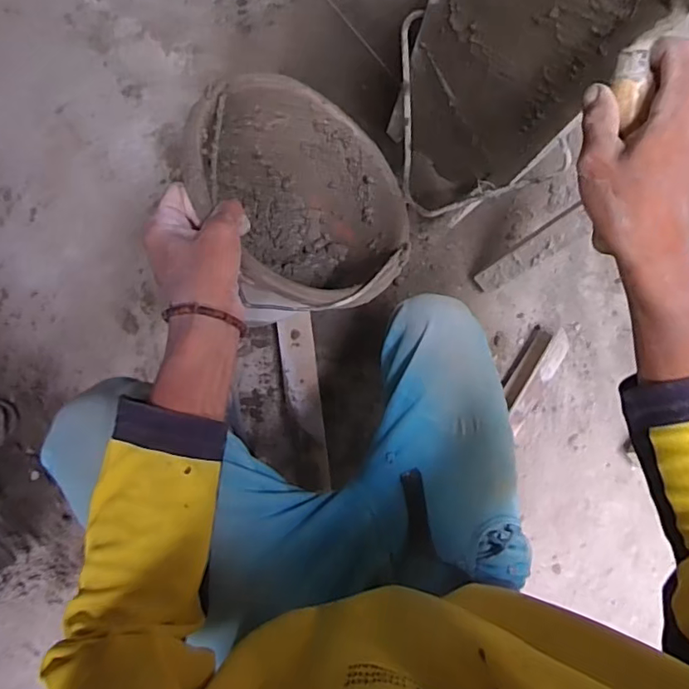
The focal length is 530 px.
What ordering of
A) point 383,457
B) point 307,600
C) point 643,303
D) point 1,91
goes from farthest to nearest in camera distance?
point 1,91
point 383,457
point 307,600
point 643,303

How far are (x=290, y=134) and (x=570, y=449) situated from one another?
27.03 inches

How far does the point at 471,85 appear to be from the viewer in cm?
57.6

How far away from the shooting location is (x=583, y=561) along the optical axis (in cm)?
89.3

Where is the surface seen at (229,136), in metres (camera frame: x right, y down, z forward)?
(-0.112, -0.203, 0.515)

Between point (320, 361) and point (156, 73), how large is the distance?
0.550 m

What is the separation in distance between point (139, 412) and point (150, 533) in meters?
0.084

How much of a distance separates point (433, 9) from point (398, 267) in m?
0.283

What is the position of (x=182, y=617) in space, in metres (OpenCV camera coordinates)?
(-0.113, 0.190, 0.367)

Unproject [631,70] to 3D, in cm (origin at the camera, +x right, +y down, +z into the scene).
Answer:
(18.1, -17.3, 33.3)

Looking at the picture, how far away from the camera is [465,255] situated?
89.3cm

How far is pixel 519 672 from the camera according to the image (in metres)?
0.278

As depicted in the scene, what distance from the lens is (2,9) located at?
84.9 cm

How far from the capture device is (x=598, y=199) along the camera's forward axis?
1.081ft

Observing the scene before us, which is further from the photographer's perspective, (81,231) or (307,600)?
(81,231)

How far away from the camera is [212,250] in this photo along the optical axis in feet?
1.184

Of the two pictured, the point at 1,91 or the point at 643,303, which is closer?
the point at 643,303

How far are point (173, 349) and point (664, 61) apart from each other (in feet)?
1.182

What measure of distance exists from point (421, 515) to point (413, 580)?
0.232 ft

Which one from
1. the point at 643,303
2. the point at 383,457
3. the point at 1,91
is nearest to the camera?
the point at 643,303

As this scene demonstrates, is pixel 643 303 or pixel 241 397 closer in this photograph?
pixel 643 303

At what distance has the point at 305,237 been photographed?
599 millimetres

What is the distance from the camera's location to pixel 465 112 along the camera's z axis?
62.0cm
